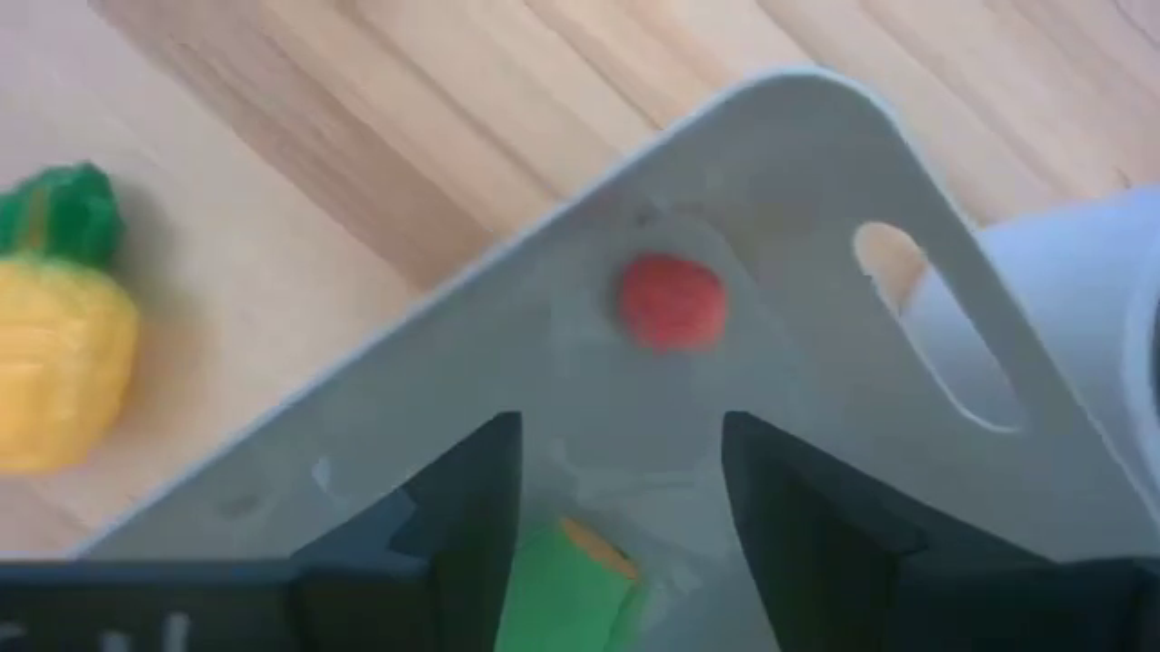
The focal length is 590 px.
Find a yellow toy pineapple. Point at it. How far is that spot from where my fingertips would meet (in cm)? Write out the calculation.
Where the fingertips would meet: pixel (632, 429), depth ≈ 10.9 cm
Yellow toy pineapple: pixel (66, 306), depth ≈ 13.6 cm
Ahead = object depth − fingertip depth = 13.6 − 10.9 = 2.7 cm
Right of the fingertips ≈ -13.0 cm
Down from the fingertips ≈ -2.4 cm
Total distance = √(ahead² + right² + down²) = √(2.7² + (-13.0)² + (-2.4)²) = 13.5 cm
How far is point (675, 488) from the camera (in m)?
0.191
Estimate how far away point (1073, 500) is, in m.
0.140
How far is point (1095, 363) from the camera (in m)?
0.130
